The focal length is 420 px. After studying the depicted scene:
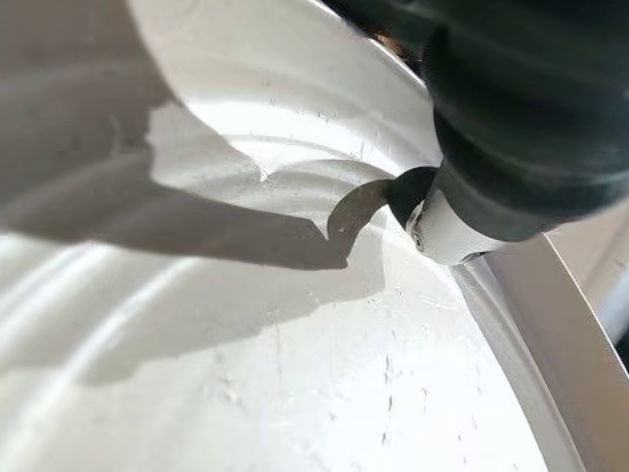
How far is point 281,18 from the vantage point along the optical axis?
0.297 ft

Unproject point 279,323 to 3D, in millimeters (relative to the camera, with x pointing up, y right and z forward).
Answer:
(-20, -8, 95)

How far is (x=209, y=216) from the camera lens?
0.086 metres

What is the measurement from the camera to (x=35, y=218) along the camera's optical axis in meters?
0.066

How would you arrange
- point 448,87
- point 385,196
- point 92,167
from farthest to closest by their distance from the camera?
1. point 385,196
2. point 92,167
3. point 448,87

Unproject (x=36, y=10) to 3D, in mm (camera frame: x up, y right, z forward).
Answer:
(33, -40, 65)

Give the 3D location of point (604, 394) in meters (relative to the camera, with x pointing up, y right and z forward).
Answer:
(-0.051, 0.094, 0.126)

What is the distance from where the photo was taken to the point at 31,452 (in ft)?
0.184

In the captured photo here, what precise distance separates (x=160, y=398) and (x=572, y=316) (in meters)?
0.126

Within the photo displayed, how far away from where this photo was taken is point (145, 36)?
0.253 ft

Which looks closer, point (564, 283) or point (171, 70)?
point (171, 70)

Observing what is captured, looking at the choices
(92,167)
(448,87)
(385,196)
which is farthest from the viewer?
(385,196)

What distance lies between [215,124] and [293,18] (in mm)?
29

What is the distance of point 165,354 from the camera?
7.2 centimetres

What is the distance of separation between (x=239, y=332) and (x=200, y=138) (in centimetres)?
4.1

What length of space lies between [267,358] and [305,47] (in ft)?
0.233

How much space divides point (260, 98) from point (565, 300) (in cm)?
11.5

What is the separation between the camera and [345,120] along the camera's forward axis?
10.9 cm

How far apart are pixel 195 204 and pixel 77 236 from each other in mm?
20

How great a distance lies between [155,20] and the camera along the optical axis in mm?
77

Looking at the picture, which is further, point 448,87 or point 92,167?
point 92,167

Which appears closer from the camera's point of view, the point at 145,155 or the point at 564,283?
the point at 145,155

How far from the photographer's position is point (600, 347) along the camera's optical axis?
0.418 ft
